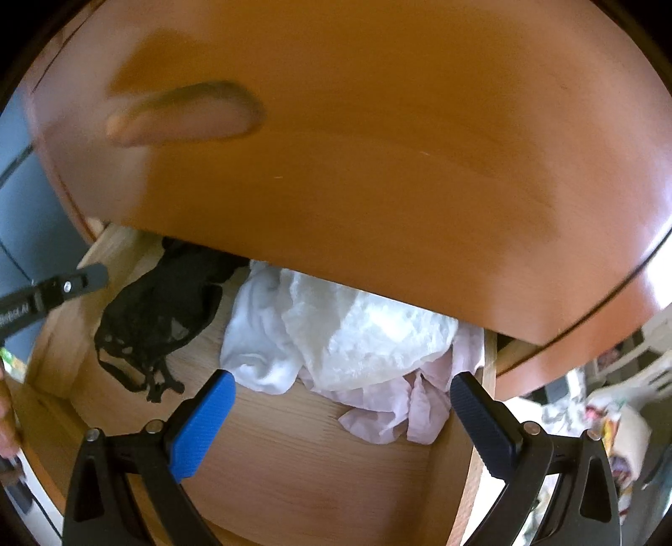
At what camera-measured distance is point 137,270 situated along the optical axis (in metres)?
0.218

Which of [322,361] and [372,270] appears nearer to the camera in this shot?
[372,270]

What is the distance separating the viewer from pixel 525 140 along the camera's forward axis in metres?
0.048

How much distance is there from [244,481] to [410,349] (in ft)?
0.540

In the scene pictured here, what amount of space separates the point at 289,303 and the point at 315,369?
50 mm

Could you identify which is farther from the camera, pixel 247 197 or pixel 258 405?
pixel 258 405

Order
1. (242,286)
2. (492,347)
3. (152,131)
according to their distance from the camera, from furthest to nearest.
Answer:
1. (242,286)
2. (492,347)
3. (152,131)

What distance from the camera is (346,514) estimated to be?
147 millimetres

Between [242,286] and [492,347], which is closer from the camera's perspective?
[492,347]

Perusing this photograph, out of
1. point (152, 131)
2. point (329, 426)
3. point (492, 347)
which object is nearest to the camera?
point (152, 131)

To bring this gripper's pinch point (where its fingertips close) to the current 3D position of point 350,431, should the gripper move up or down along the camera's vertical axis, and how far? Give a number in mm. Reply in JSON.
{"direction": "down", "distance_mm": 71}

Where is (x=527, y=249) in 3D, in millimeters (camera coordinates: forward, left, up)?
(75, -68, 17)

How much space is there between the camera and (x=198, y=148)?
0.080m

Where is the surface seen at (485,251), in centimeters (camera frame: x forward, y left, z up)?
(8.4, -5.3, 1.6)

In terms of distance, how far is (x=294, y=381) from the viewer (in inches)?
7.56

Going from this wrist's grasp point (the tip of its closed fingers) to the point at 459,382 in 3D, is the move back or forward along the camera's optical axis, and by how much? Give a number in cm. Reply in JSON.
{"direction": "back", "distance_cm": 3.1}

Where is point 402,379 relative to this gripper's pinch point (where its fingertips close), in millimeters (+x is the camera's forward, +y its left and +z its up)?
(48, -44, -24)

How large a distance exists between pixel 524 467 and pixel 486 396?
39 millimetres

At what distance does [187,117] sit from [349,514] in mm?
258

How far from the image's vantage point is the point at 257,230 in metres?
0.115

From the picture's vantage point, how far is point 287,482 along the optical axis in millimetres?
159

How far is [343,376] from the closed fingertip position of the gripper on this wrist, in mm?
50

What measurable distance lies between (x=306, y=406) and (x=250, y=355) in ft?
0.200

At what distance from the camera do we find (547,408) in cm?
34.2

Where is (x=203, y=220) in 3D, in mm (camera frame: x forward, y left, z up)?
(119, 72, 39)

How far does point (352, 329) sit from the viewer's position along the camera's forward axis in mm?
161

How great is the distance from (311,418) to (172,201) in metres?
0.182
